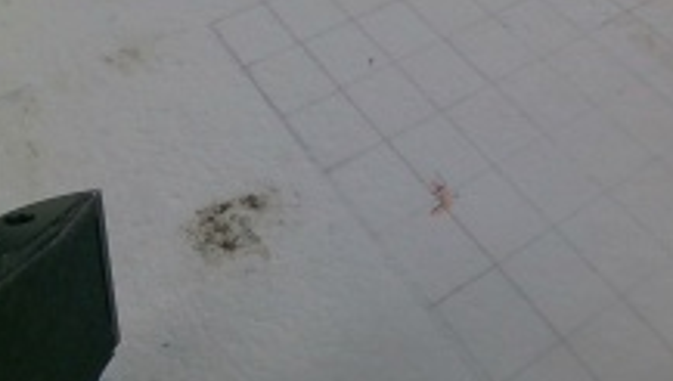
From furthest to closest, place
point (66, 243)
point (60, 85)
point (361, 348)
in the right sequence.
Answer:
point (60, 85)
point (361, 348)
point (66, 243)

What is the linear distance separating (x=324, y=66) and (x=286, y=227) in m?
0.06

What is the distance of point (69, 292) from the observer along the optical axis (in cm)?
8.7

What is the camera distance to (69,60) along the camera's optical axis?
0.21 metres

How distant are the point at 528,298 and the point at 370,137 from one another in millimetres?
63

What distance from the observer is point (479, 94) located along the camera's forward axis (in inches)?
7.86

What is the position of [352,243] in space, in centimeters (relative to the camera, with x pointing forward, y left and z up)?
(17.1, -0.4, -1.3)

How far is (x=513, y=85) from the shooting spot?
0.20 meters

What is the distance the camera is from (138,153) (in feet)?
0.62

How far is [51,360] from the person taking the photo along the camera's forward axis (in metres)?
0.08

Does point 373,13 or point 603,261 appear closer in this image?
point 603,261

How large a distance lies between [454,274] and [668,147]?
76 mm

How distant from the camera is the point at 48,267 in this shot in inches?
3.20

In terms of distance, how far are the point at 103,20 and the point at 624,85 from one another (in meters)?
0.17

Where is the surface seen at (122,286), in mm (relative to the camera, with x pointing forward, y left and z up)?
(166, 52, -23)

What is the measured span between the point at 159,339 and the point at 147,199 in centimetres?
4.0

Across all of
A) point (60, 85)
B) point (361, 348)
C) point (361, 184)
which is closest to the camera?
point (361, 348)

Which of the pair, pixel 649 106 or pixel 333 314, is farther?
pixel 649 106

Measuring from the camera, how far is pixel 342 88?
20.2 centimetres

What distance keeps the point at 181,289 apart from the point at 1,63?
102mm

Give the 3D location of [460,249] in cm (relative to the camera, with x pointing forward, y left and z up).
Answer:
(16.9, -3.1, -1.5)

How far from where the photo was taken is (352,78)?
0.670 feet

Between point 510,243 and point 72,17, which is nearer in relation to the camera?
point 510,243
